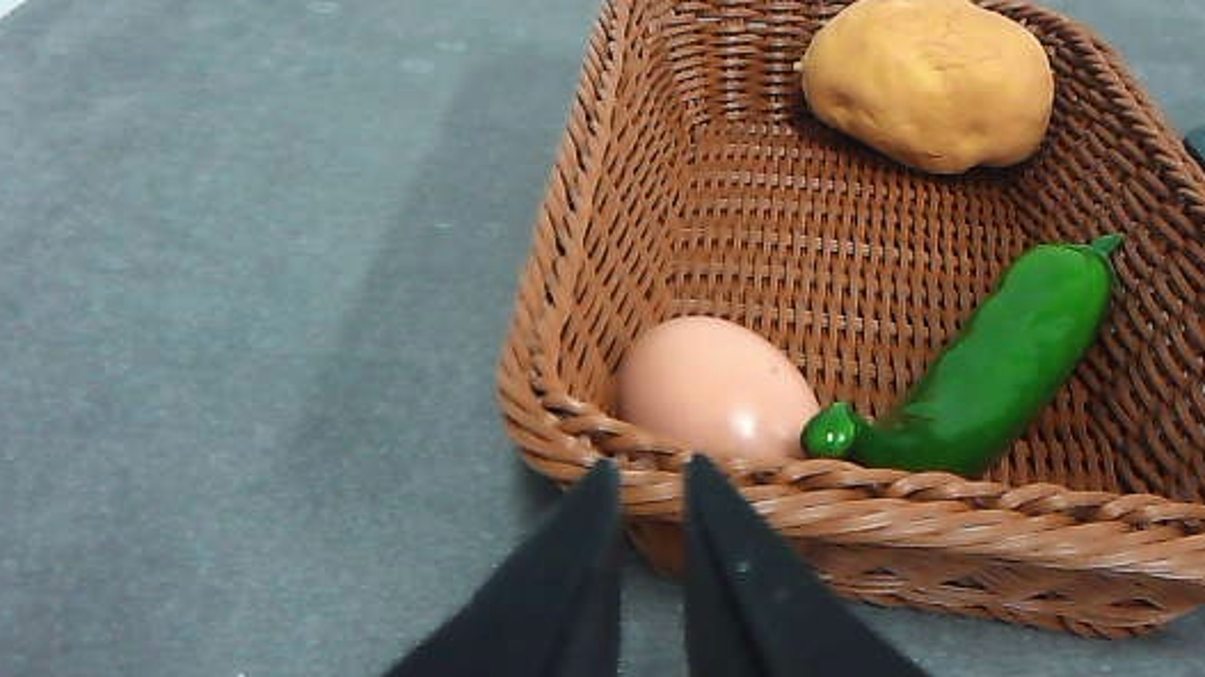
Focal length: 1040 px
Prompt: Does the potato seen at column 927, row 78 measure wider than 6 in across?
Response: Nope

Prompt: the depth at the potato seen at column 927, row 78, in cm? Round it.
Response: About 37 cm.

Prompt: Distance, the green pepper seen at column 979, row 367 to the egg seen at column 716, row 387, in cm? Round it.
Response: Approximately 8 cm.

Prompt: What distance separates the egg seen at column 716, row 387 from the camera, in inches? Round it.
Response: It's about 10 in away.

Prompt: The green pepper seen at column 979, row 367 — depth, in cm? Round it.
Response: Depth: 27 cm.

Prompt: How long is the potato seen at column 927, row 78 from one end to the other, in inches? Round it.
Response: 4 in, roughly.

